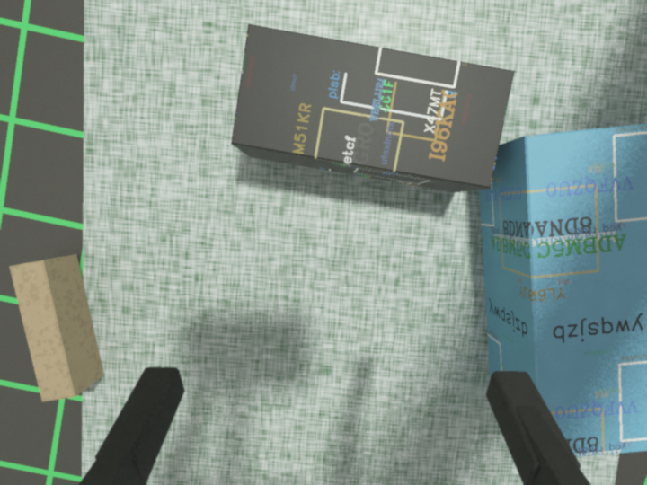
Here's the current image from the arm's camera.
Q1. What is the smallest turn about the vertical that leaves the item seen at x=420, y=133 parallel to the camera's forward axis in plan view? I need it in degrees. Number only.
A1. 81

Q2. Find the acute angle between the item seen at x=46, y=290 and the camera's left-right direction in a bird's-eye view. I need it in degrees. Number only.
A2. 81

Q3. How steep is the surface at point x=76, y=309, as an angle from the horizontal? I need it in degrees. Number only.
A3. 90

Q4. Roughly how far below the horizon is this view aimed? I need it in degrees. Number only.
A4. 85

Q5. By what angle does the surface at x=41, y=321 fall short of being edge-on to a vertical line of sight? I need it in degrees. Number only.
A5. 90

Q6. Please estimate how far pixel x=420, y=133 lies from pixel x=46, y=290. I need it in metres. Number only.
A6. 0.216

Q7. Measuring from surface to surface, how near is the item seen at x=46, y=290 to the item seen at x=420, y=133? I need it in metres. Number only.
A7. 0.124

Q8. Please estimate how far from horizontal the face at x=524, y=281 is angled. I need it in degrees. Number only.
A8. 90

